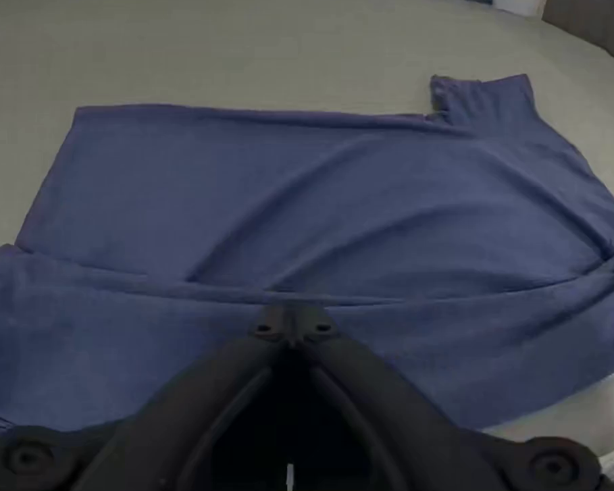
deeper of pixel <243, 135> and pixel <368, 264>: pixel <243, 135>
depth at pixel <288, 117> (m): 0.404
camera distance difference pixel <11, 102> vs pixel <108, 173> (m): 0.052
pixel <525, 361> to pixel <108, 173> straight line (m): 0.379
estimated depth of pixel <498, 232> (m): 0.326
pixel <525, 361> depth estimate (m): 0.235
